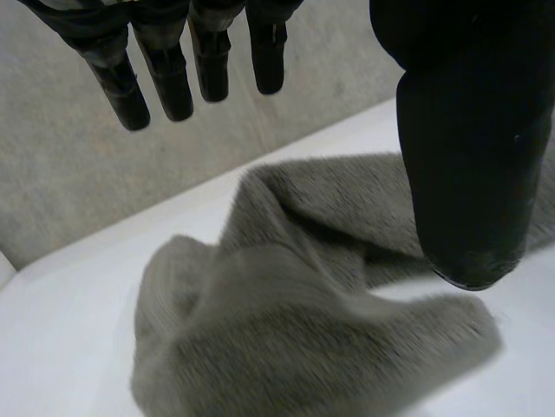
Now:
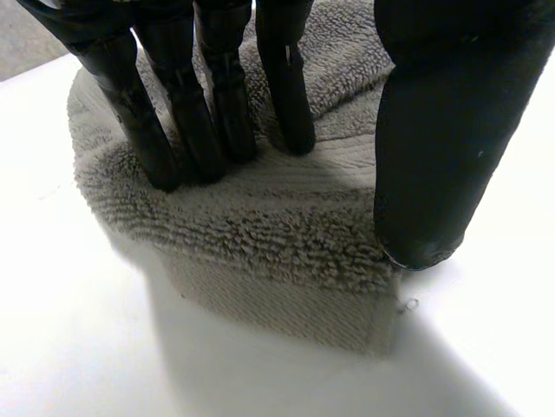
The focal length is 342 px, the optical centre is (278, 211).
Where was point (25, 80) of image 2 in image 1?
[100, 242]
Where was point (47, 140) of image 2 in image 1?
[111, 344]
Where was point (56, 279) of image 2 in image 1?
out of view
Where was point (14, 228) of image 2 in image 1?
out of view
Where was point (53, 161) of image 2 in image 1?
[115, 384]
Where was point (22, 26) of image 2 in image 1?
[106, 194]
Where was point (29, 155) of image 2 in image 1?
[93, 365]
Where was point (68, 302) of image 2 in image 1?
out of view
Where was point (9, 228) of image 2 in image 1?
out of view
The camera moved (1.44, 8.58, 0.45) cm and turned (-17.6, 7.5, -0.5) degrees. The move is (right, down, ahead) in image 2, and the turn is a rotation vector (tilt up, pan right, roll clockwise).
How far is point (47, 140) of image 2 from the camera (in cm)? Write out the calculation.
In image 1: (111, 344)
Lens distortion: small
Without the rotation = (111, 344) rotated by (17.6, -7.5, 0.5) degrees = (65, 236)
Disparity in y = 236 − 140 = 96 px
Pixels from centre = 236 − 211 = 25 px
Depth = (focal length × move down − pixels from centre × move ahead) / disparity = (342 × 8.58 − 25 × 0.45) / 96 = (2934.36 − 11.25) / 96 = 2923.11 / 96 = 30.4 cm
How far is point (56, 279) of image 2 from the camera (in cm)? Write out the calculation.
In image 1: out of view, so can't triangulate
Depth ≈ 15.2 cm
